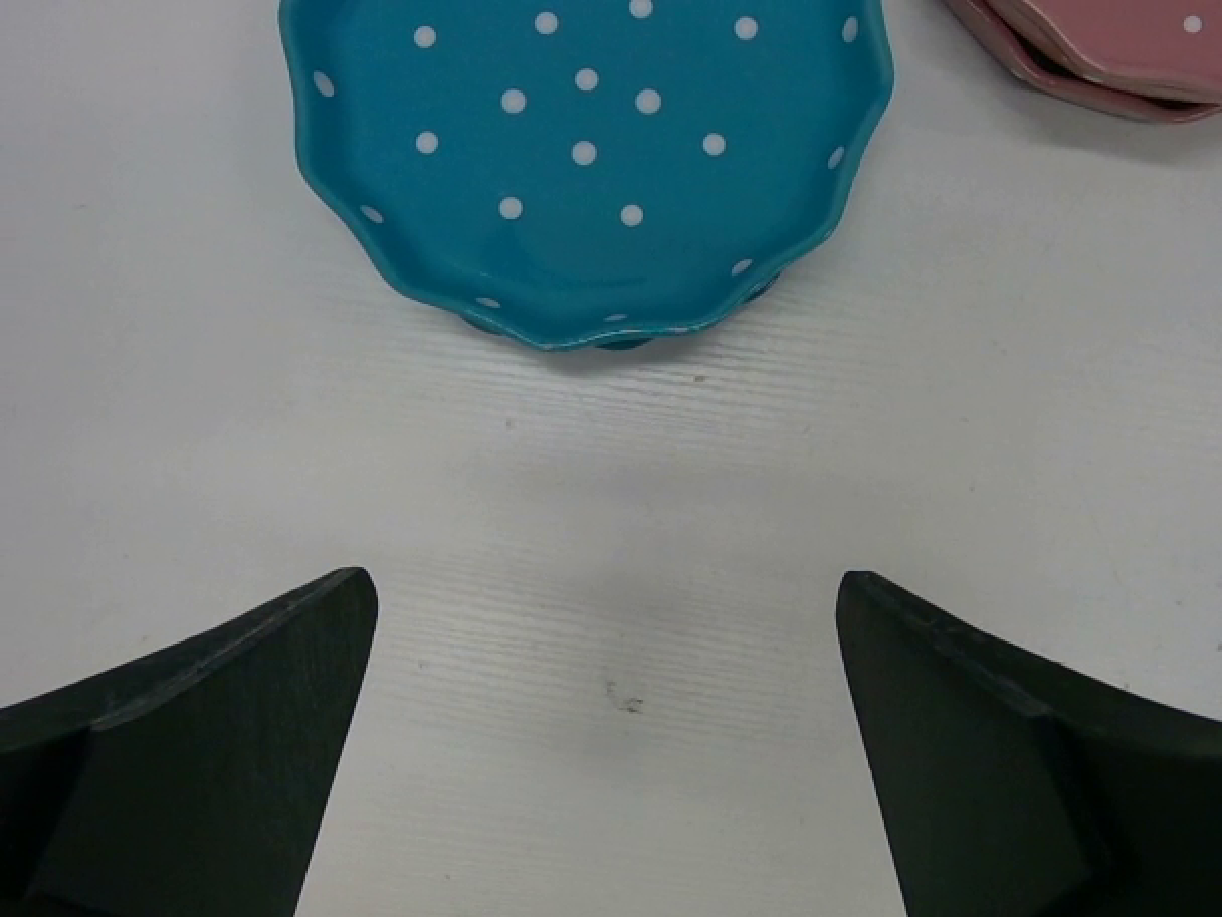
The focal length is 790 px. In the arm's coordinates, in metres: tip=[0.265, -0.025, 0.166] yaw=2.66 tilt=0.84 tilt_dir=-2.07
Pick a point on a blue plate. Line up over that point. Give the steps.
Blue plate: at (583, 141)
Spot straight below the gripper: (614, 520)
Offset right in the image ≈ -0.010 m
Offset up in the image ≈ 0.130 m
Image right, in the arm's axes = (cos(yaw), sin(yaw)) = (cos(2.66), sin(2.66)) = (-0.886, 0.463)
Image up, in the arm's axes = (-sin(yaw), cos(yaw)) = (-0.463, -0.886)
Move = offset right × image right + offset up × image up = -0.010 × (-0.886, 0.463) + 0.130 × (-0.463, -0.886) = (-0.051, -0.120) m
Target = tip + move = (0.265, -0.025) + (-0.051, -0.120) = (0.214, -0.145) m
Distance to move = √((-0.051)² + (-0.120)²) = 0.130 m
Already lined up (within 0.02 m)? 0.130 ≥ 0.02, so no
